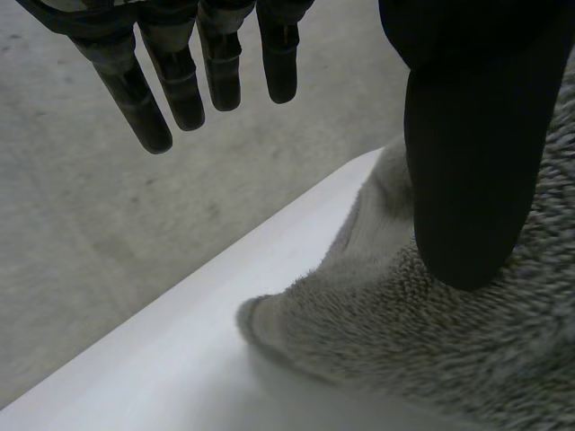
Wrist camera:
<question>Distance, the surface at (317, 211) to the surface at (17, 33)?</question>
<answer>20.6 in</answer>
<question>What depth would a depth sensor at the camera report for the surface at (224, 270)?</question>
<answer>21.2 in</answer>
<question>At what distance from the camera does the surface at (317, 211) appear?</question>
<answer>25.5 in</answer>
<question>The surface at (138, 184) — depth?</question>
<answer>22.4 in</answer>
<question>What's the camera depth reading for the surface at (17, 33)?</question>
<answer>19.5 in</answer>
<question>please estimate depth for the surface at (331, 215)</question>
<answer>23.7 in</answer>
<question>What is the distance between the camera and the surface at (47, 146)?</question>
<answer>19.5 in</answer>
